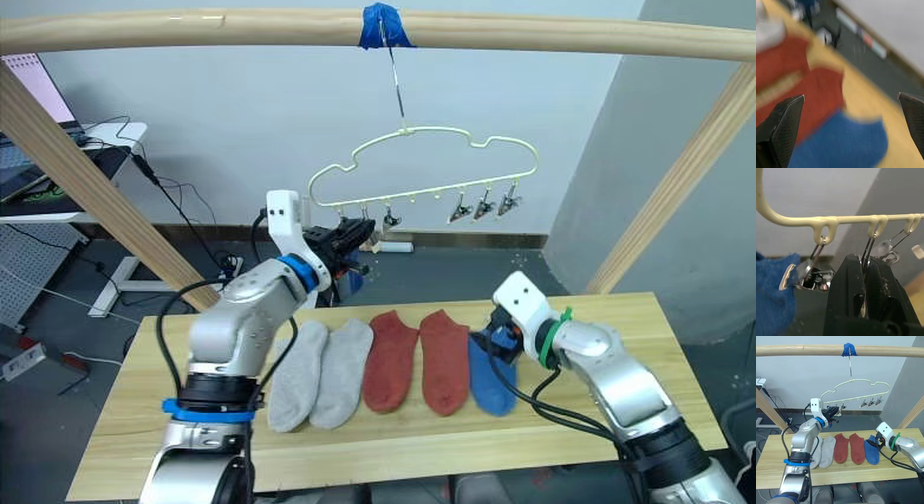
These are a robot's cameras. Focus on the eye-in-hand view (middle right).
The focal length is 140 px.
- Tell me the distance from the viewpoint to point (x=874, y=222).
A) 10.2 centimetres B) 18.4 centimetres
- A)
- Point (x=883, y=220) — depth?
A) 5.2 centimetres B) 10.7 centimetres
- B)
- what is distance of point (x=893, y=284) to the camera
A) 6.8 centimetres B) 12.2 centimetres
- A)
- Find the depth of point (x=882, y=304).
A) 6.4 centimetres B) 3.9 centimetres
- A)
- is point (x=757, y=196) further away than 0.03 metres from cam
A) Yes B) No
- A)
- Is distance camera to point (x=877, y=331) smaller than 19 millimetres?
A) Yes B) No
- B)
